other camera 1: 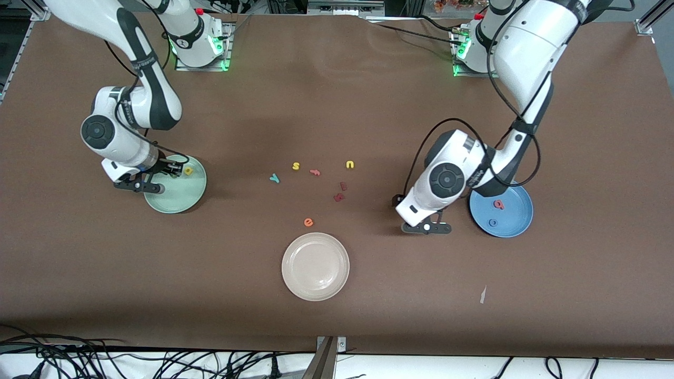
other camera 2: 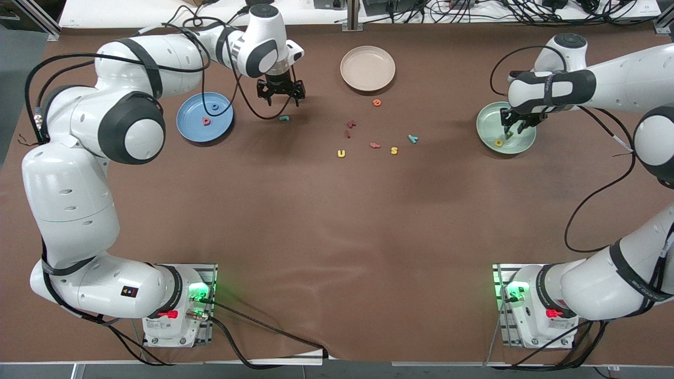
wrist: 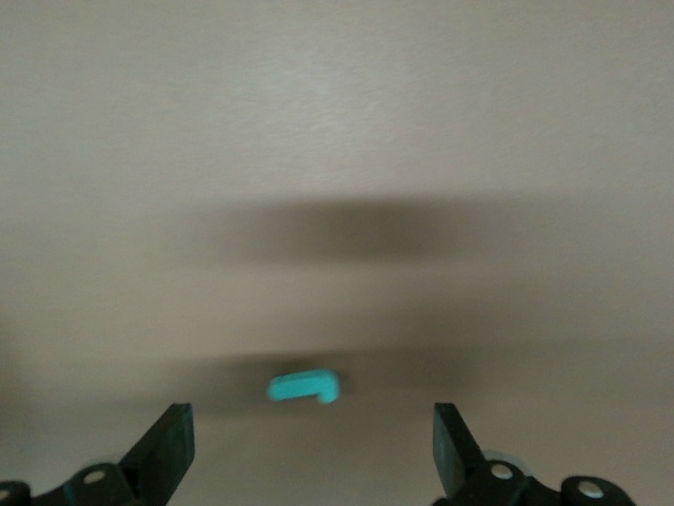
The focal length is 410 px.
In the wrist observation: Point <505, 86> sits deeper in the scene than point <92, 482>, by 7.8 cm.
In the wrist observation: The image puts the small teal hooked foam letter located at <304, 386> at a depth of 20.2 cm.
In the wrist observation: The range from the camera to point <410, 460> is 22.0 cm.
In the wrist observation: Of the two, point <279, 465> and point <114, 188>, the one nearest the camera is point <114, 188>.
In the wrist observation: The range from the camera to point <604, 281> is 19.7 cm.
